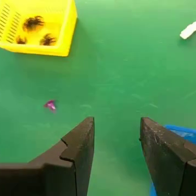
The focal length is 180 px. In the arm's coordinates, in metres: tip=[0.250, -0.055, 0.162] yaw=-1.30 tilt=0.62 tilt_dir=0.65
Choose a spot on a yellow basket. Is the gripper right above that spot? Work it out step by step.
Yellow basket: at (30, 28)
Going straight down, the gripper lands at: (141, 131)
Gap right in the picture ~ -0.212 m
Gap up in the picture ~ 0.206 m
Picture right, in the arm's axes = (cos(yaw), sin(yaw)) = (cos(-1.30), sin(-1.30)) = (0.267, -0.964)
Picture up, in the arm's axes = (-sin(yaw), cos(yaw)) = (0.964, 0.267)
Move = gap right * picture right + gap up * picture up = -0.212 * (0.267, -0.964) + 0.206 * (0.964, 0.267) = (0.142, 0.259) m
Target = tip + move = (0.250, -0.055) + (0.142, 0.259) = (0.392, 0.204) m
Distance to move = sqrt(0.142**2 + 0.259**2) = 0.295 m
Lined up (within 0.02 m)? 0.295 >= 0.02, so no
